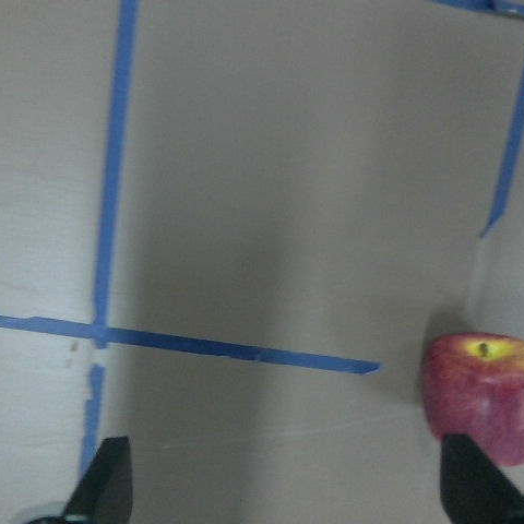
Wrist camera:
- How far forward, along the gripper's axis, is the red apple from the tips of the jaws?
- Looks like 11.7 centimetres.
- How far to the side of the end effector does the red apple lie?
- Maybe 12.1 centimetres right.
